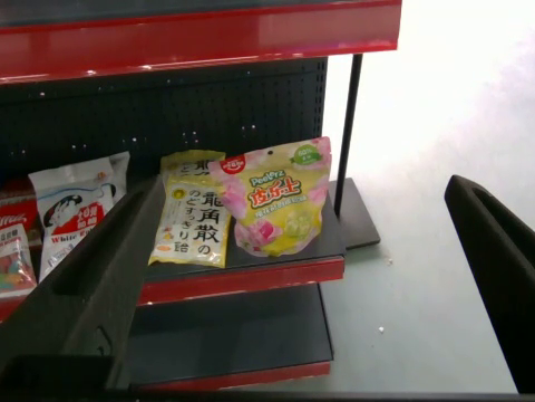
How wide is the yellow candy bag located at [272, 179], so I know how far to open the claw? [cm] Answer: It's about 15.2 cm across.
